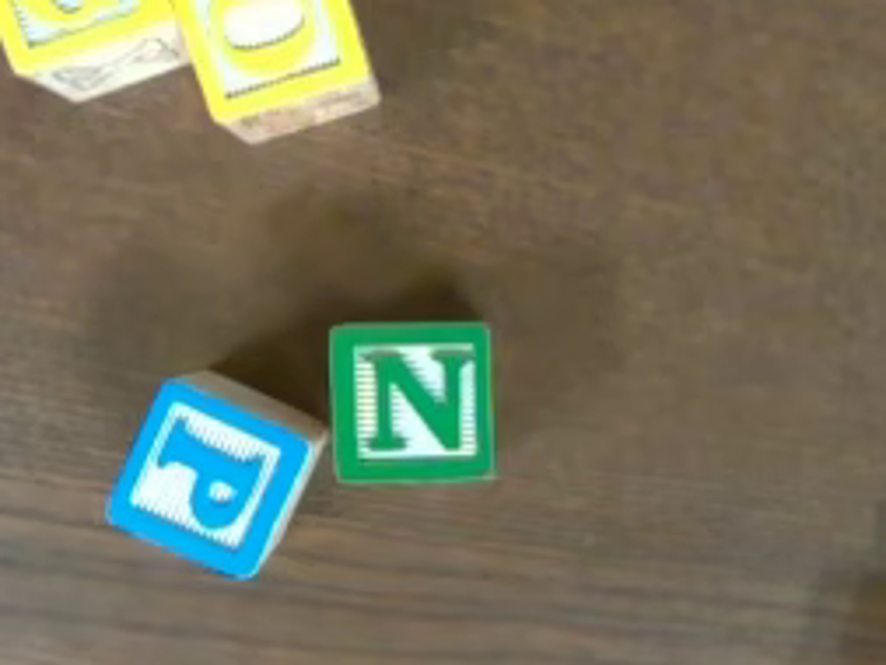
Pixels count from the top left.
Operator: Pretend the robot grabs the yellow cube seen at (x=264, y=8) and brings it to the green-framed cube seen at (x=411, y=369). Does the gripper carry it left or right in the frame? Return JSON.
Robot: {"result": "right"}
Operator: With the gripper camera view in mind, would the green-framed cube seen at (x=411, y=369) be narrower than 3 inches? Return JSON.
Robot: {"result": true}
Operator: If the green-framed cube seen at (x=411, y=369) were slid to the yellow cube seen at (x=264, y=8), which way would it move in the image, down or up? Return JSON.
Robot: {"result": "up"}
